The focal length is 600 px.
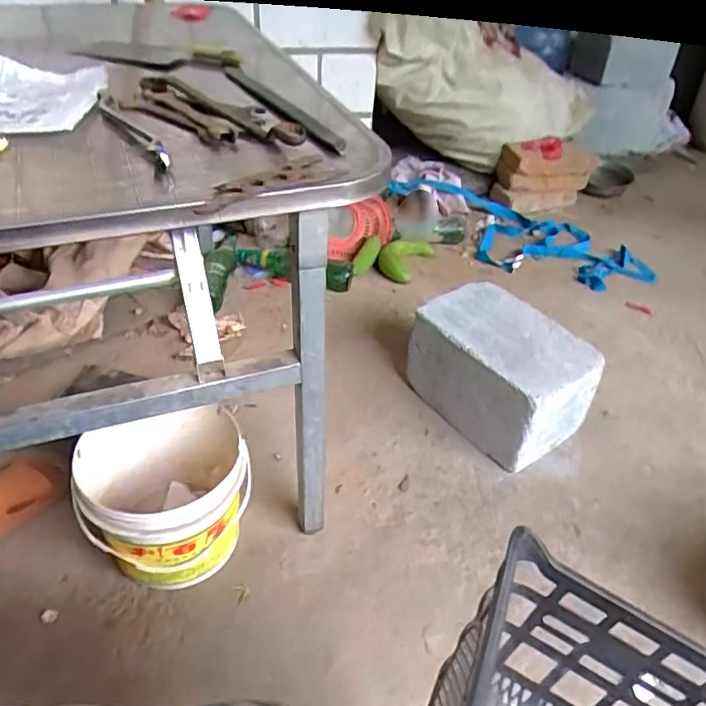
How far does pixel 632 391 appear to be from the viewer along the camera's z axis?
1.113 meters

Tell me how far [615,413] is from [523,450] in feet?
0.835

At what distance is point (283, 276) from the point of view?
136.9 centimetres

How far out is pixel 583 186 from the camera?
150.1cm

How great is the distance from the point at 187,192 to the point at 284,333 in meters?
0.727

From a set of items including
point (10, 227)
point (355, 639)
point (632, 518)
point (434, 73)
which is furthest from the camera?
point (434, 73)

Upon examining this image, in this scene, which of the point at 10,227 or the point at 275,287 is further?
the point at 275,287

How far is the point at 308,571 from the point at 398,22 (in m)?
1.270

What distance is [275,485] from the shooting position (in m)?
0.945

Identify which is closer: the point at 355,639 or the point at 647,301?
the point at 355,639

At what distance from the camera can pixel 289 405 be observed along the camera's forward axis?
1116 millimetres

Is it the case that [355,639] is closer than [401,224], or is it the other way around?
[355,639]

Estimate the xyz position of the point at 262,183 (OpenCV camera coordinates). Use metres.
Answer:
(-0.080, -0.150, 0.533)

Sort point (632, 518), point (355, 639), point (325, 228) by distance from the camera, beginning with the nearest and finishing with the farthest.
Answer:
point (325, 228) < point (355, 639) < point (632, 518)

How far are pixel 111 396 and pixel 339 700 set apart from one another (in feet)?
1.503

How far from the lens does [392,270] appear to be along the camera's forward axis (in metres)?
1.325

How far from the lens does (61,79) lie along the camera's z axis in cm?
62.5

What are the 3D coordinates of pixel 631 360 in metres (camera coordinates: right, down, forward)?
(0.544, 0.015, 1.174)

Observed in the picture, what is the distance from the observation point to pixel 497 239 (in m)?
1.418

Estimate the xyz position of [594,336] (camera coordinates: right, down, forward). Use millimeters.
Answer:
(489, -34, 1217)

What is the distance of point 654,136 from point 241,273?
1190mm

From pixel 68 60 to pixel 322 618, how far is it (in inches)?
29.22

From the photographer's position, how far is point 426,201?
1.464 metres
